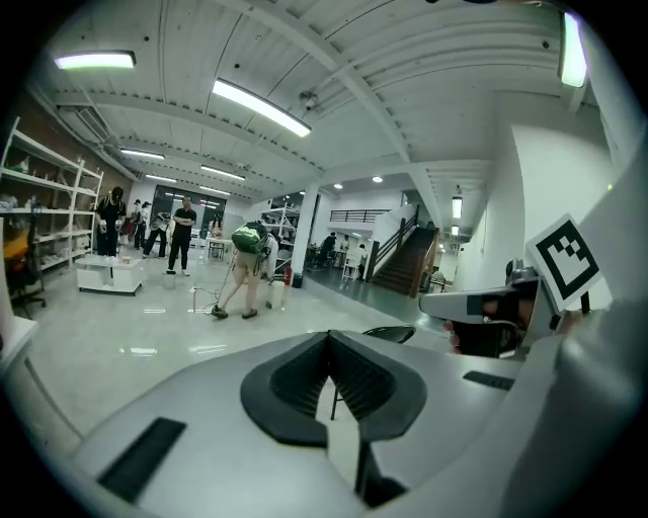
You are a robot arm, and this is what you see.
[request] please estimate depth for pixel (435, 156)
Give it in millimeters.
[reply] 1725mm
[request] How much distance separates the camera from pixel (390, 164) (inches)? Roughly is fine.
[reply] 88in
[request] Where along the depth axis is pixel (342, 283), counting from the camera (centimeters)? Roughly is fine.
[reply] 383cm
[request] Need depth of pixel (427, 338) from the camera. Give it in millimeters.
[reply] 1730mm
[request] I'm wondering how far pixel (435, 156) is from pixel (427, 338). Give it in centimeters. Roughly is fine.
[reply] 260cm
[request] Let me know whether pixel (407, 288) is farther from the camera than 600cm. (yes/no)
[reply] No
